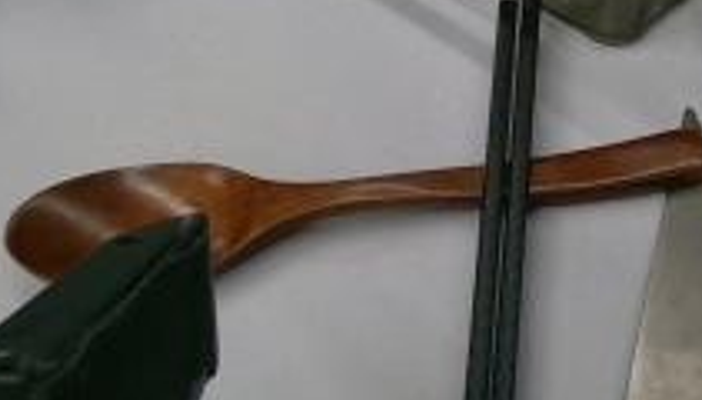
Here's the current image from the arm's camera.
The distance from the camera to the point at (524,308) is 17 cm.
In camera coordinates, the point at (680,85) has a depth of 20 cm.
From the look of it, the point at (234,368) is 18 cm from the camera.
The point at (84,75) is at a depth of 27 cm.
The camera sees the point at (583,185) at a depth of 18 cm.
